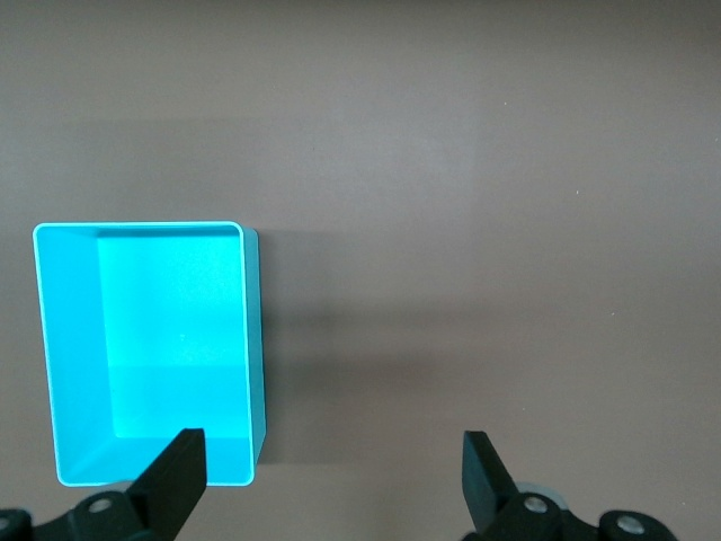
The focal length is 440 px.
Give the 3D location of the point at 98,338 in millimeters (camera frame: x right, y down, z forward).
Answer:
(-364, 87, 595)

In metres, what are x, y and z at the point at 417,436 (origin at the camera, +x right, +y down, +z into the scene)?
(0.077, 0.233, 0.631)

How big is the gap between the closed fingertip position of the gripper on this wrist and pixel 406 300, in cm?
44.8

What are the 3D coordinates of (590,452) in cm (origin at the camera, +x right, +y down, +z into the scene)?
(33.1, 25.8, 63.2)

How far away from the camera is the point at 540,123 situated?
0.575 metres

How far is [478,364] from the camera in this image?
2.023 feet

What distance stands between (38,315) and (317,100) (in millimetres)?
492

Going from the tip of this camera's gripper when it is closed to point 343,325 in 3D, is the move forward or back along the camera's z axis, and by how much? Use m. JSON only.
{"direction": "forward", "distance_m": 0.446}

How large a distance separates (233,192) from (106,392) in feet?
1.103

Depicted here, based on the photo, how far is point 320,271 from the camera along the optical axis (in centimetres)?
60.2

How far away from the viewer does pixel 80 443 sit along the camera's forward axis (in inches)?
22.09

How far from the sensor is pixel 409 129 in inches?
22.73

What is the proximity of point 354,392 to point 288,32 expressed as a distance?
49.4 cm

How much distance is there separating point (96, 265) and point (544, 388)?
649 mm

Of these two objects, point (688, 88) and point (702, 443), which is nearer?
point (688, 88)

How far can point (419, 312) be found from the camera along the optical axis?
1.995 feet

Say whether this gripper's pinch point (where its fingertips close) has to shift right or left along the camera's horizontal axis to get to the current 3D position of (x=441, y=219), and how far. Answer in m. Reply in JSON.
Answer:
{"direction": "right", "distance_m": 0.115}

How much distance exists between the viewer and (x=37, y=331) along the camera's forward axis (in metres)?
0.615

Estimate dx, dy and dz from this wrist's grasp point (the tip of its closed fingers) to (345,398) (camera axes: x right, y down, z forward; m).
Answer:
(-0.016, 0.113, 0.460)

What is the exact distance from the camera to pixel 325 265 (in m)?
0.601

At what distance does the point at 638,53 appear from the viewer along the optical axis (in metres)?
0.563

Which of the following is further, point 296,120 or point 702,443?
point 702,443

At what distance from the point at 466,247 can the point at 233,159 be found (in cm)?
33.6

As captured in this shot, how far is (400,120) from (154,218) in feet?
1.174
